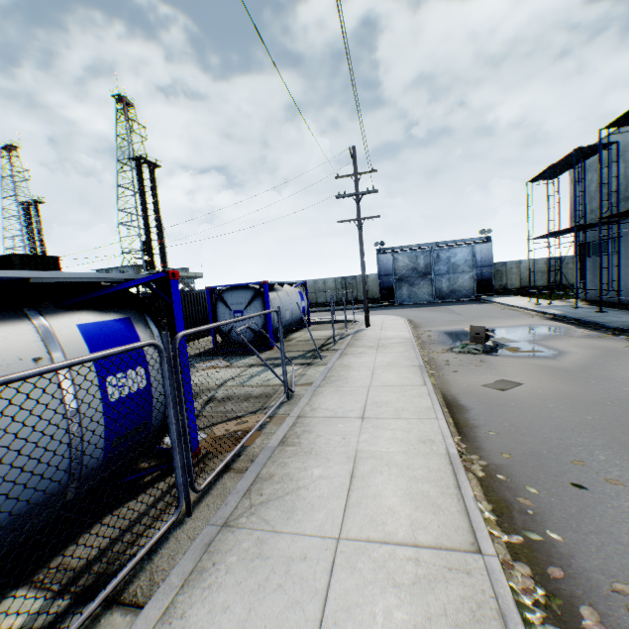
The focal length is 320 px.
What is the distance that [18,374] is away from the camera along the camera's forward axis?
2.15 meters

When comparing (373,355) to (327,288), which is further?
(327,288)

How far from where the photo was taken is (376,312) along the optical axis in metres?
28.2

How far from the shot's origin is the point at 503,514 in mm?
3640

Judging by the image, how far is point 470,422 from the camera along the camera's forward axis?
5.96m

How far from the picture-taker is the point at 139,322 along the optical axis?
4.40 meters

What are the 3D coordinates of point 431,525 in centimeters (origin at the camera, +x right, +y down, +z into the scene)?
(123, 221, 332)

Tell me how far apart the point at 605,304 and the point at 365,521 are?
75.4ft

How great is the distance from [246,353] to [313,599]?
11394mm

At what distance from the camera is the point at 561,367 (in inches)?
340

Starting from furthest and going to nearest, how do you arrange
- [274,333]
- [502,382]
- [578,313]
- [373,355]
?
[578,313] → [274,333] → [373,355] → [502,382]

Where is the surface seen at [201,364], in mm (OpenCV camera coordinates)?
(-4352, 1919, 12217)

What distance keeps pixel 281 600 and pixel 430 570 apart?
1.32 metres

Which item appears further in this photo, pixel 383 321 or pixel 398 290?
pixel 398 290

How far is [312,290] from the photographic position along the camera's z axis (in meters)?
37.4

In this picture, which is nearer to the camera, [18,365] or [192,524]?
[18,365]

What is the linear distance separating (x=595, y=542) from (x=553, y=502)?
58cm

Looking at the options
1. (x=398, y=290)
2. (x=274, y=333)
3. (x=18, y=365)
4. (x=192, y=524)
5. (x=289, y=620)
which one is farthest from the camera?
(x=398, y=290)

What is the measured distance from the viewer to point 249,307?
14.0 m

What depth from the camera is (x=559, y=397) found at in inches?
264

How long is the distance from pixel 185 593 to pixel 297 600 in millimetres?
1009

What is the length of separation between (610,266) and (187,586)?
23.9 meters

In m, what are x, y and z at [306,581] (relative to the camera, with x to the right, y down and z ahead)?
(-0.07, 2.37, 2.80)
